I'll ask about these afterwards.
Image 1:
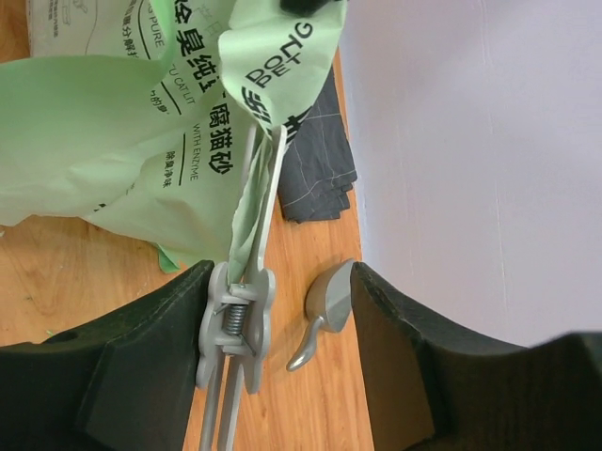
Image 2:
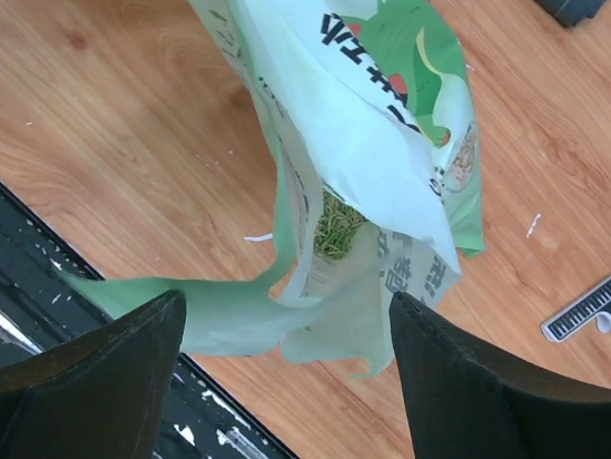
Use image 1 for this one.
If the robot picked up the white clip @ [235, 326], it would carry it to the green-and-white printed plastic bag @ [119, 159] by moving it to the left in the frame.
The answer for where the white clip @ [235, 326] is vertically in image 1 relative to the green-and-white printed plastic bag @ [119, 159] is down.
